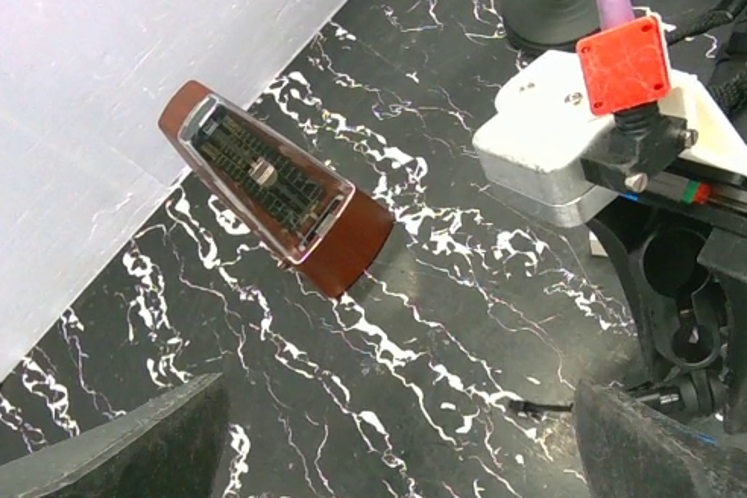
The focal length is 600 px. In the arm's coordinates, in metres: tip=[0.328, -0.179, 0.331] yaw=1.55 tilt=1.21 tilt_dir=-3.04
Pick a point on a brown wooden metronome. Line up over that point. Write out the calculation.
Brown wooden metronome: pixel (325, 230)
Going straight down, the gripper lands at: (539, 470)
Offset right in the picture ~ -0.146 m
Offset up in the picture ~ 0.183 m
Picture right, in the arm's axes = (cos(yaw), sin(yaw)) = (cos(1.55), sin(1.55)) = (0.021, 1.000)
Picture up, in the arm's axes = (-sin(yaw), cos(yaw)) = (-1.000, 0.021)
Move = offset right * picture right + offset up * picture up = -0.146 * (0.021, 1.000) + 0.183 * (-1.000, 0.021) = (-0.186, -0.142) m
Goal = tip + move = (0.328, -0.179) + (-0.186, -0.142) = (0.142, -0.321) m
Distance to move = sqrt((-0.186)**2 + (-0.142)**2) = 0.234 m
Already lined up (within 0.02 m)? 0.234 >= 0.02, so no
